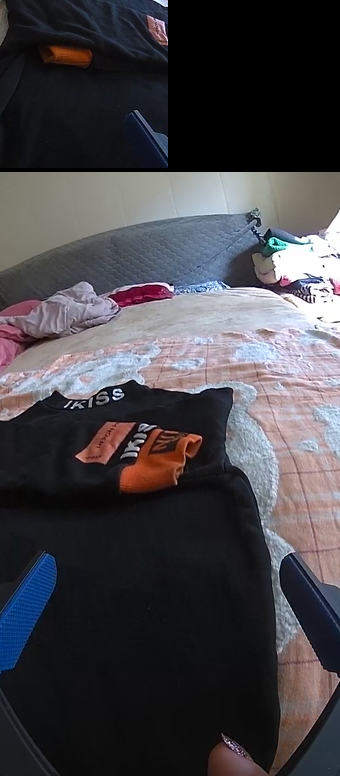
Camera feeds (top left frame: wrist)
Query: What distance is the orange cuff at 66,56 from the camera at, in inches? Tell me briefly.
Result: 8.0 inches.
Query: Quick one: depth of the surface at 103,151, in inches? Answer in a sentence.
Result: I'd estimate 6.8 inches.
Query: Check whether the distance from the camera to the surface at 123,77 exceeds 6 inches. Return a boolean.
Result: true
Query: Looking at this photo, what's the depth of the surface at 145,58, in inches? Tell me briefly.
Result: About 9.7 inches from the camera.
